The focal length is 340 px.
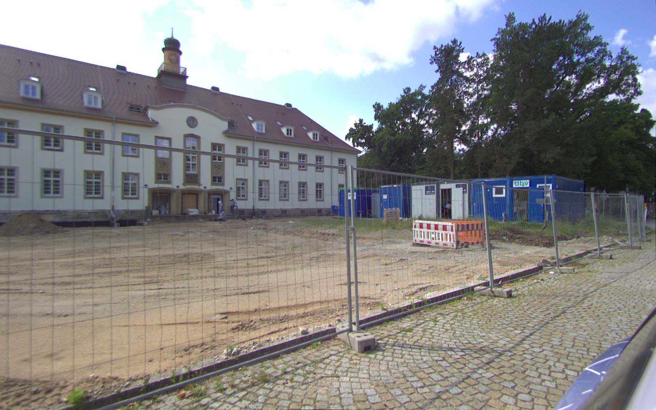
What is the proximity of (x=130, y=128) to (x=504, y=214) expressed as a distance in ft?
109

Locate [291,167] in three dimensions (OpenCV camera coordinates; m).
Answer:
(-4.25, -4.29, 44.87)

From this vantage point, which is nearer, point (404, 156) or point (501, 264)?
point (501, 264)

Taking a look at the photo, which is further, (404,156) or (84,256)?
(404,156)

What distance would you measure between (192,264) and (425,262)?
25.2 feet

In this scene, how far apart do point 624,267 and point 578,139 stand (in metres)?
34.2

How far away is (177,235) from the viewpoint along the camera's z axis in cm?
2174

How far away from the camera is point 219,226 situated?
2861 cm

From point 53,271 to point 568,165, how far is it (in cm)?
4983

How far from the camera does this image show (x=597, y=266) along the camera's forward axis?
8.85 meters

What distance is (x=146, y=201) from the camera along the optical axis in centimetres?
3391

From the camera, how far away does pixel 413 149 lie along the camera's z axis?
65530mm

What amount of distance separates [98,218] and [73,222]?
1.86 m

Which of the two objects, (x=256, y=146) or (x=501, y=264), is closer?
(x=501, y=264)

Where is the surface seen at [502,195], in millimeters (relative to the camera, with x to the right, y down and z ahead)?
(11172, -357, 21244)

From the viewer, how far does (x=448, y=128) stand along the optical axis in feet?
147

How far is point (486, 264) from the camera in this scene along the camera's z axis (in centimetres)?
1029

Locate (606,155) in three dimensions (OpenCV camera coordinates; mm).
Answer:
(39188, -6037, 46995)

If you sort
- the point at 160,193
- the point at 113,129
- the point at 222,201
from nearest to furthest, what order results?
the point at 113,129 < the point at 160,193 < the point at 222,201

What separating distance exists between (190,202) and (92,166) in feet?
31.6

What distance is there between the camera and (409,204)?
27748 millimetres

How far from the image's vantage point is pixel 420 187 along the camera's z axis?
1015 inches

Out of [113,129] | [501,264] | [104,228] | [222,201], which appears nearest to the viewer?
[501,264]
